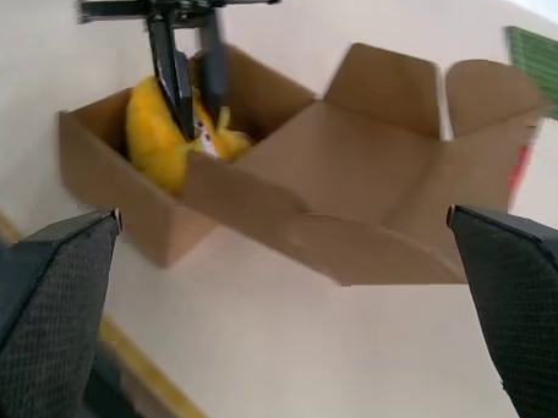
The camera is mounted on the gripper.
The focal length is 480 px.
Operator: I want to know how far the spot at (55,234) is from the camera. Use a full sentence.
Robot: From where the picture was taken, the spot at (55,234) is about 3.2 in away.
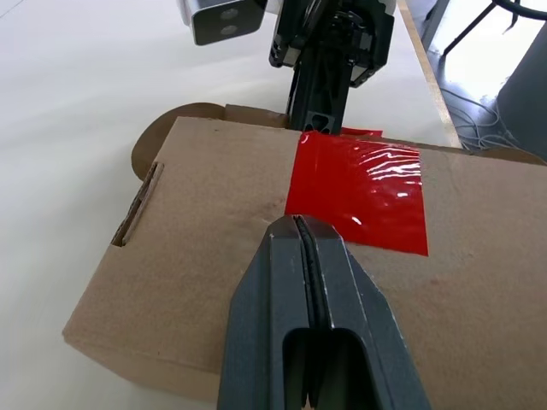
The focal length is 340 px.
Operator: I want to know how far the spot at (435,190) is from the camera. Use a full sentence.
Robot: From where the picture was taken, the spot at (435,190) is about 4.4 in away.
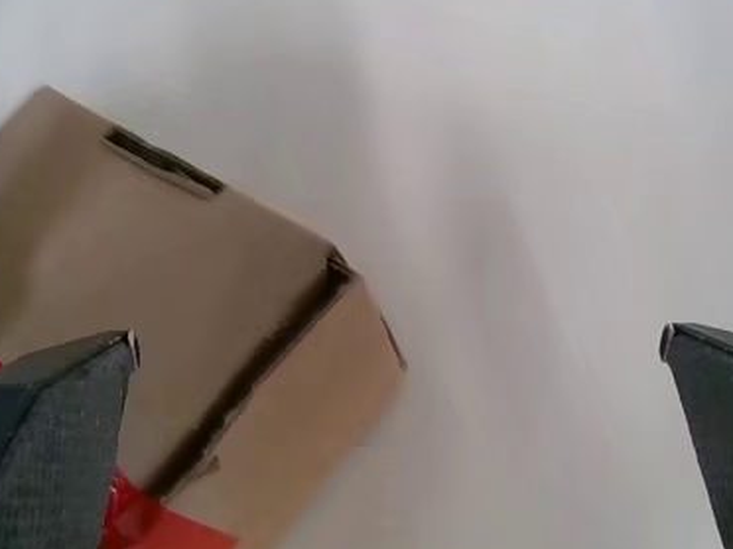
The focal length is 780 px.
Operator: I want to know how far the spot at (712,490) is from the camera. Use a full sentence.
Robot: From where the picture was taken, the spot at (712,490) is about 3.6 in away.
